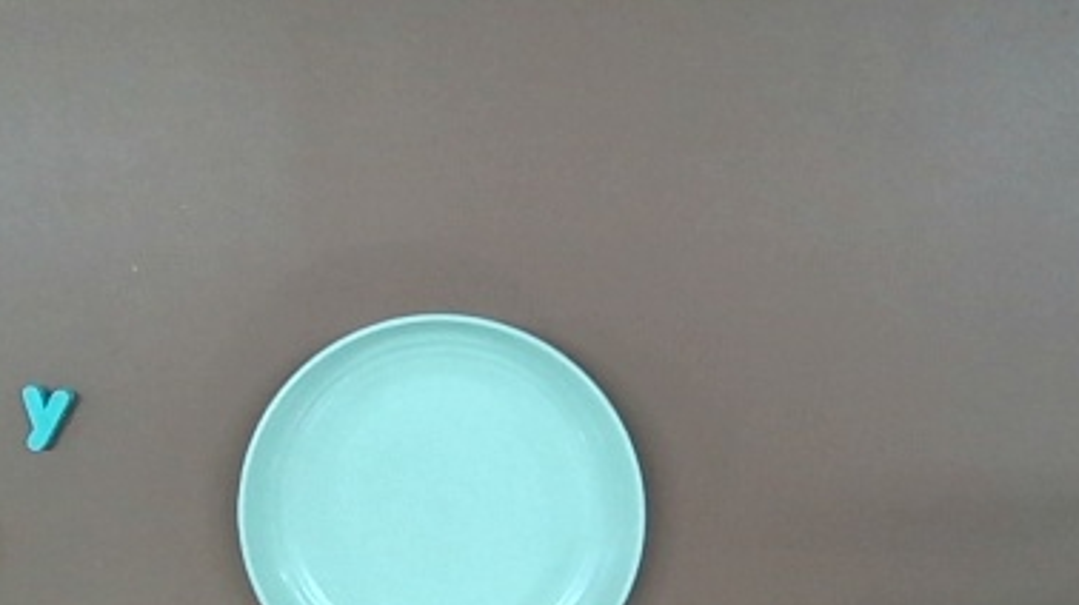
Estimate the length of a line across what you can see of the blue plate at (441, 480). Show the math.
Real size ≈ 19.8 cm
Edge pixels: (238, 513), (643, 513)
Apparent size = 643 - 238 = 405 px
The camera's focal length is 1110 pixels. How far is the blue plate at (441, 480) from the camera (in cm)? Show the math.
Depth = focal length × real size / apparent size = 1110 × 19.8 / 405 = 54.3 cm
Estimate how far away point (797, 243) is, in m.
0.545
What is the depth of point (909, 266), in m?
0.546
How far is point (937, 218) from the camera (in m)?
0.543
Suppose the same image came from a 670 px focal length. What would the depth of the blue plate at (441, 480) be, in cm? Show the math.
Depth = focal length × real size / apparent size = 670 × 19.8 / 405 = 32.8 cm
